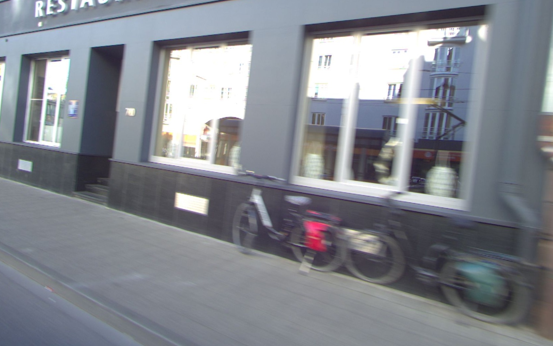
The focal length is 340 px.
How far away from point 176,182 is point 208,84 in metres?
3.81

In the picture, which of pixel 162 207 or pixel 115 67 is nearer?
pixel 162 207

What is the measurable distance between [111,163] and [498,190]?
26.8ft

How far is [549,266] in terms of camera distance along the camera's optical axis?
3552mm

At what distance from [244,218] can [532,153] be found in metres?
3.66

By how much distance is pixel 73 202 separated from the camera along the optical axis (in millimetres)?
7253

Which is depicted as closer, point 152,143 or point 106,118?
point 152,143

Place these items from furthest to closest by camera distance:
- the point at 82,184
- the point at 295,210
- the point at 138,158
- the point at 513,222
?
the point at 82,184 → the point at 138,158 → the point at 295,210 → the point at 513,222

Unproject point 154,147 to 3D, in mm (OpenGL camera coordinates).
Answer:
(-2509, 490, -6961)

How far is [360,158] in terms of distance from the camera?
41.3ft

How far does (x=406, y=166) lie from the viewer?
4.61 m

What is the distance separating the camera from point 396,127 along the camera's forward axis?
13.1m

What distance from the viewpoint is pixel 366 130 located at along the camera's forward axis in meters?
12.9

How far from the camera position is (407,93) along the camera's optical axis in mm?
4619

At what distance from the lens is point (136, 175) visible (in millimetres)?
6705

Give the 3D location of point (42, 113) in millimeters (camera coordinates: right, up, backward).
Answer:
(-6410, 1569, -9180)

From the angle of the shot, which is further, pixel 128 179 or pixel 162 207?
pixel 128 179

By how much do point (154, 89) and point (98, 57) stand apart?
7.48 ft

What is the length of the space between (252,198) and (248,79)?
1.89m

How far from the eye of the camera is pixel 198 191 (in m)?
5.90

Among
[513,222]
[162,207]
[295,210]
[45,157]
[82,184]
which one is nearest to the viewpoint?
[513,222]

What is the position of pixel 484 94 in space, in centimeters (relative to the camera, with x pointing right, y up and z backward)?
(235, 86, -395)

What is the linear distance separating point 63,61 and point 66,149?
2.39 m
